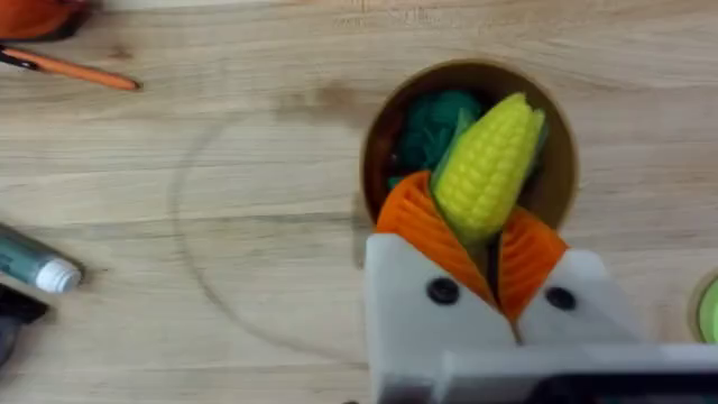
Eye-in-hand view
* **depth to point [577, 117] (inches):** 14.4
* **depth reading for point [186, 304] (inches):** 14.3
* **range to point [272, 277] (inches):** 14.3
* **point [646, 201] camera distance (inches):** 14.0
